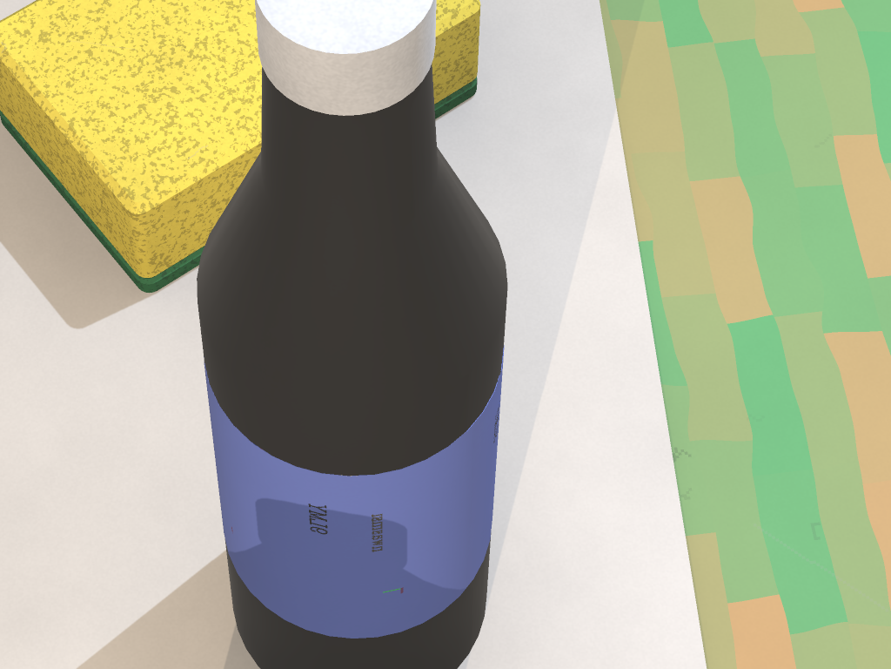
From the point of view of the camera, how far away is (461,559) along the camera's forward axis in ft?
1.93

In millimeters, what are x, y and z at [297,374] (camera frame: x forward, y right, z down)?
(509, -28, 7)

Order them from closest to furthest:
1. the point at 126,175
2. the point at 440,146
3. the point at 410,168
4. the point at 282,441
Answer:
the point at 410,168, the point at 282,441, the point at 126,175, the point at 440,146

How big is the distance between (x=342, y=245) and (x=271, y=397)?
0.136 feet

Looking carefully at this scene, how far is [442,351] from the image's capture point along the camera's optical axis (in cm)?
51.1

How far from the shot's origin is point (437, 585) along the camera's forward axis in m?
0.59

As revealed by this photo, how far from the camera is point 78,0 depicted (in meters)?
0.69

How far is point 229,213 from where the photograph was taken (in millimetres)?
514

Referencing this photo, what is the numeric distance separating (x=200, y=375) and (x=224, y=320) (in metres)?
0.16

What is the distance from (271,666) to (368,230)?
0.569 feet

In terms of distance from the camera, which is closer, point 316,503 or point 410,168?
point 410,168

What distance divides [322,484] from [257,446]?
0.01m

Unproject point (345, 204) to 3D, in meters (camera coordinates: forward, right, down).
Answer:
(0.478, -0.018, -0.023)

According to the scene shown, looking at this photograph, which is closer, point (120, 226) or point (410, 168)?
point (410, 168)

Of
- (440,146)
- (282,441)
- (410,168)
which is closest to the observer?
(410,168)

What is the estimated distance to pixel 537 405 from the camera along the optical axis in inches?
26.55

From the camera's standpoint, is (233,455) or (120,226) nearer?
(233,455)

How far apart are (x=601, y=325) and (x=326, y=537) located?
0.15 meters

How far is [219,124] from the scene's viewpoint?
0.67m

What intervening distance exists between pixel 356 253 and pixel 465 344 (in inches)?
1.43

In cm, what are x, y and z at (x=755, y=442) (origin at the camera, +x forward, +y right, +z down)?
(67.2, 7.6, 2.6)

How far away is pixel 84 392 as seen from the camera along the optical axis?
2.212 ft

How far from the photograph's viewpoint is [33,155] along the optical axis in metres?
0.70
